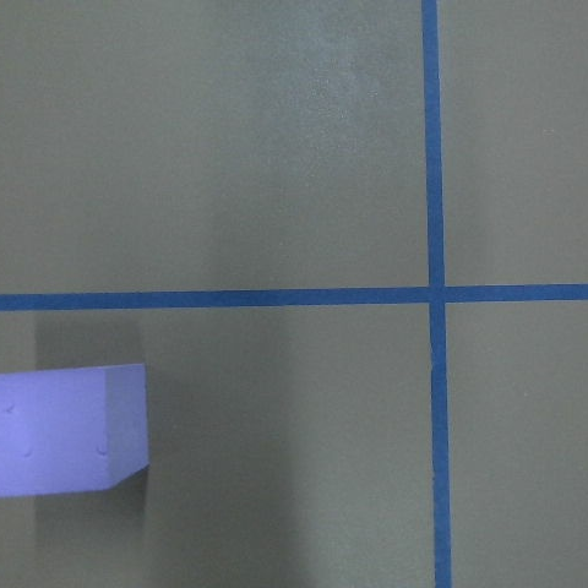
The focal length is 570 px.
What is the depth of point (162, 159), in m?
0.361
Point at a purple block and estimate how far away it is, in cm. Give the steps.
Location: (61, 429)
Edge pixels: (59, 370), (68, 491)
Apparent span = √((68 - 59)² + (491 - 370)²) = 121 px
Physical span ≈ 6.1 cm
Distance from the camera = focal length × physical span / apparent span = 570 × 6.1 / 121 = 28.7 cm
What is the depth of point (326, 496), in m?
0.349
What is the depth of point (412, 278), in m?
0.362
